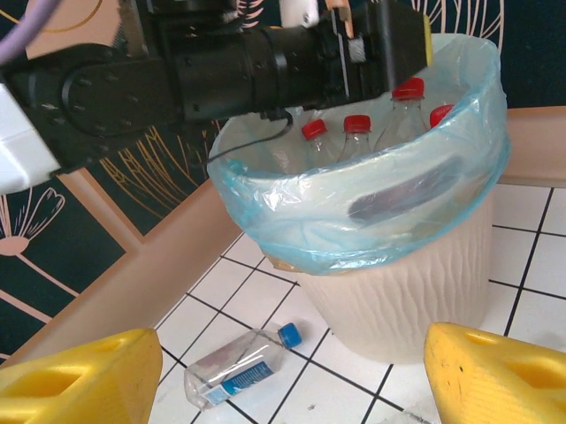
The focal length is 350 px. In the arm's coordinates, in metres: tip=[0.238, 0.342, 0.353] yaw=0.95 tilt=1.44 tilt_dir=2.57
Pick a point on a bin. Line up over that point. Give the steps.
Bin: at (398, 291)
Going straight down, the gripper lands: below the picture
Offset right in the picture: about 0.035 m
Offset up in the picture: about 0.159 m
Picture right, in the arm's axes = (cos(yaw), sin(yaw)) = (cos(0.95), sin(0.95)) = (0.582, 0.813)
Picture up, in the arm's axes = (-sin(yaw), cos(yaw)) = (-0.813, 0.582)
Move = offset right * picture right + offset up * picture up = 0.035 * (0.582, 0.813) + 0.159 * (-0.813, 0.582) = (-0.109, 0.121) m
Target = tip + move = (0.238, 0.342) + (-0.109, 0.121) = (0.129, 0.463) m
Length of the move = sqrt((-0.109)^2 + 0.121^2) = 0.163 m
Already lined up (within 0.02 m)? 0.163 >= 0.02, so no
